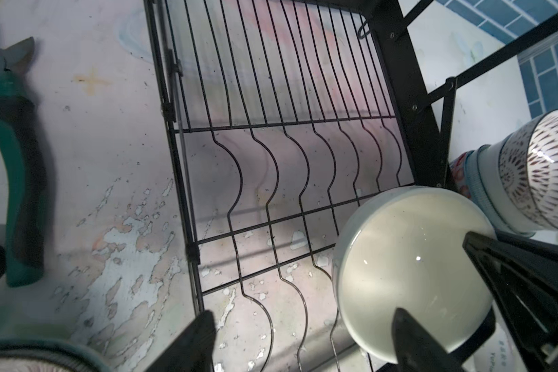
To place the plain cream bowl at pixel (401, 263) at the dish rack at pixel (297, 101), the robot would have to move it horizontally to the left in the image.
In this shot, the vertical image direction of the dish rack at pixel (297, 101) with respect to the plain cream bowl at pixel (401, 263) is up.
With the dish rack at pixel (297, 101) as reference, camera depth of the plain cream bowl at pixel (401, 263): closer.
